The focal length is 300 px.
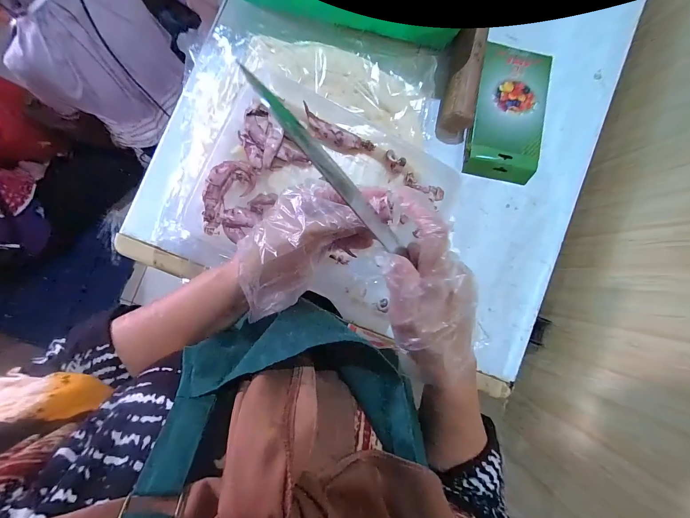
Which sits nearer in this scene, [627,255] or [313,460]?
[313,460]

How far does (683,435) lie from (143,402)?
1.723ft

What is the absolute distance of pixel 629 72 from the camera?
1.827ft

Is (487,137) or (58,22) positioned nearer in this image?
(487,137)

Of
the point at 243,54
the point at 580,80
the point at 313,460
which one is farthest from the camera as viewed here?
the point at 580,80

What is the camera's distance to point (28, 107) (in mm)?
1053

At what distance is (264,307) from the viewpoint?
0.25 m

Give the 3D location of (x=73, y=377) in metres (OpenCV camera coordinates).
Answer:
(-0.213, 0.093, 0.235)

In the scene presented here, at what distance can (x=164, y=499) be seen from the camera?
152 millimetres

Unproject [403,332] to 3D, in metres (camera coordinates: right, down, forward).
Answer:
(0.048, 0.060, 0.244)

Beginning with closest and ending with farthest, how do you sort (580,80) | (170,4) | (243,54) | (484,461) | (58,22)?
(484,461), (243,54), (580,80), (58,22), (170,4)

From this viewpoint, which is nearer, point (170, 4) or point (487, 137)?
point (487, 137)

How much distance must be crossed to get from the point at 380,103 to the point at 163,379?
391 millimetres

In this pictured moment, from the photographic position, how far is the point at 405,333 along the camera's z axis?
0.803 ft

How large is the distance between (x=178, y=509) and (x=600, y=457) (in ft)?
1.59

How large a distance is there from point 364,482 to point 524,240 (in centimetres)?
45.4

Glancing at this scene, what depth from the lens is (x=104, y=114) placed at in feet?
2.91

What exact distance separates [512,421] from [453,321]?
0.41 metres

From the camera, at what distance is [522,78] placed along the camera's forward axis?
47.7cm

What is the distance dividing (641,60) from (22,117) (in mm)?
1742

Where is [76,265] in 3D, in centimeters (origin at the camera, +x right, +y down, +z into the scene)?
(-106.7, 2.6, 119.2)

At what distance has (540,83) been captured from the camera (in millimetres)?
482

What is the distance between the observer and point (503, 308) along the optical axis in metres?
0.49
